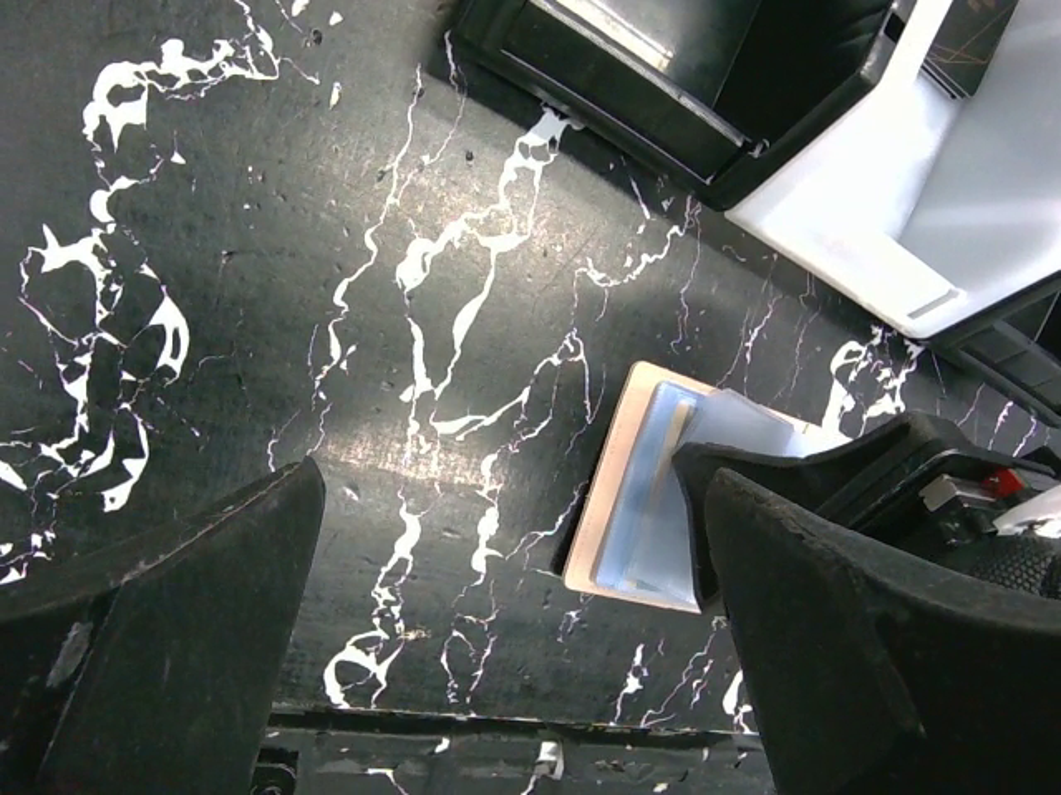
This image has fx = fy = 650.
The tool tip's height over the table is 11.3 cm.
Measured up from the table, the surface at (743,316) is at 0.0 cm.
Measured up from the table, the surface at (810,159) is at 5.6 cm.
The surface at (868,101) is 7.5 cm above the table.
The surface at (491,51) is 3.0 cm above the table.
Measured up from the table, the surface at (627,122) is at 3.3 cm.
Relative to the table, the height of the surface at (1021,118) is 3.2 cm.
